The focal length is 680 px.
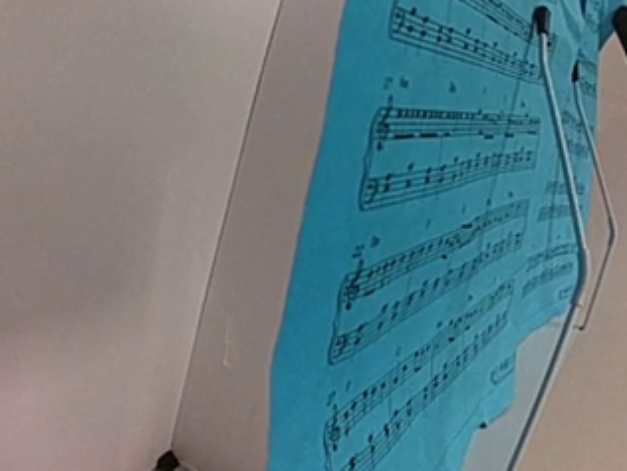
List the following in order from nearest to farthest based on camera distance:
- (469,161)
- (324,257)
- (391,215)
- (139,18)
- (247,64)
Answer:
(324,257) → (391,215) → (469,161) → (139,18) → (247,64)

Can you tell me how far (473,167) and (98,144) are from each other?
0.421 m

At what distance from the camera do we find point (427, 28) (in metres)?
0.147

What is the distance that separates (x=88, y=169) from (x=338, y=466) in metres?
0.452

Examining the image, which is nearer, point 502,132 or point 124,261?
point 502,132

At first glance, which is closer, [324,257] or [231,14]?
[324,257]

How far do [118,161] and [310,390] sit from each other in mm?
485

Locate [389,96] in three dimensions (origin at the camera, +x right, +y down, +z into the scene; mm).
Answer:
(16, -29, 138)

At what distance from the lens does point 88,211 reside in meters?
0.569

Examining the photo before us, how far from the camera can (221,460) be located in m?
0.882

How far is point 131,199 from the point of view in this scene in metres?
0.625

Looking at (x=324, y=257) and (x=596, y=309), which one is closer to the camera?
(x=324, y=257)

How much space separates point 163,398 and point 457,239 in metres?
0.704

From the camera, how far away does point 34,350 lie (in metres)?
0.558

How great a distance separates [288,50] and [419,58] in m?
0.639

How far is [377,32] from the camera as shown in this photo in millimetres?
126

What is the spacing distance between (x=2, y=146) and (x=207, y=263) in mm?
395

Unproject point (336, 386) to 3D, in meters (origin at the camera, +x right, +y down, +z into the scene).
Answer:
(0.005, 0.035, 0.154)

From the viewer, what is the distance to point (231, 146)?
2.526 ft

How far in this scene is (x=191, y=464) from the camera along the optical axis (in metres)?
0.900

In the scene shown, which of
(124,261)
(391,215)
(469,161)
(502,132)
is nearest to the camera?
(391,215)

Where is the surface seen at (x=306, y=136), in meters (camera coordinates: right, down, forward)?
(-0.008, -0.114, 0.771)

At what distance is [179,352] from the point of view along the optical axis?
0.833m
